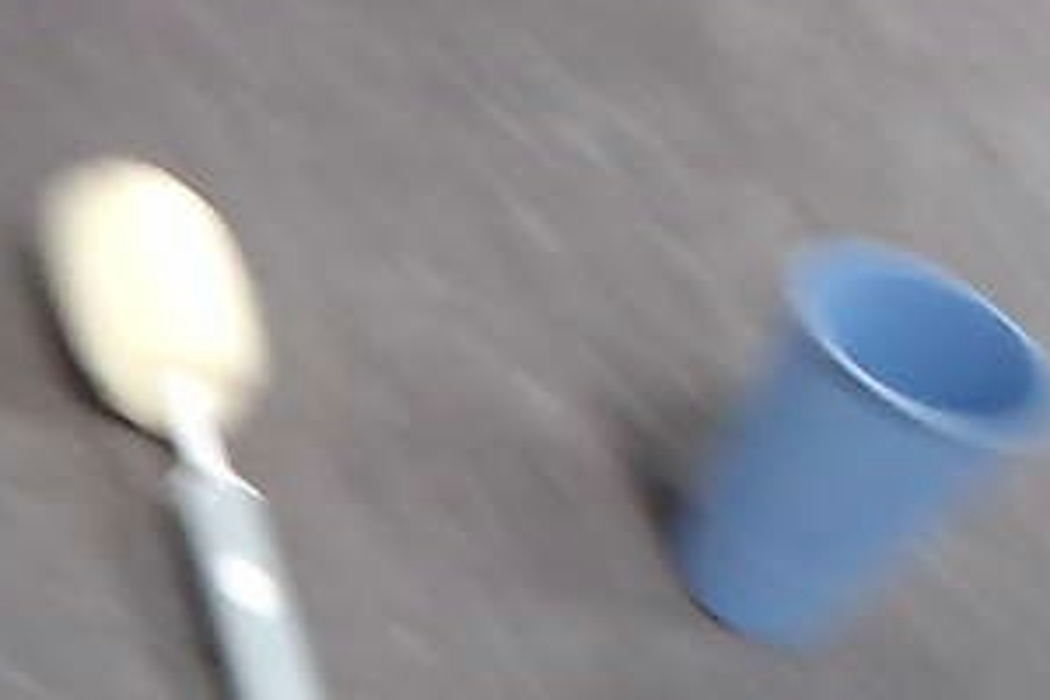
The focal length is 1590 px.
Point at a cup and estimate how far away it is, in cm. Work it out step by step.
Location: (848, 484)
Endpoints: (679, 563), (978, 299)
Span in pixels = √((978 - 679)² + (563 - 299)²) = 399 px
Real span ≈ 12.0 cm
Distance from the camera = focal length × real span / span in pixels = 1590 × 12.0 / 399 = 47.8 cm
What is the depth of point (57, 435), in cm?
46.8
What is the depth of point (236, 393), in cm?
48.1
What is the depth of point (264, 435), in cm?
49.8
